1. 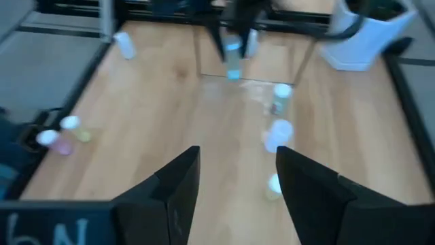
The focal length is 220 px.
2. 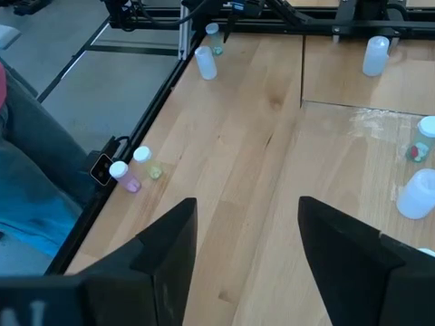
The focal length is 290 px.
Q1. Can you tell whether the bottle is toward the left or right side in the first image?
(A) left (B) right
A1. A

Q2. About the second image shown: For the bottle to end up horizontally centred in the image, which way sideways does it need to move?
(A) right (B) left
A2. A

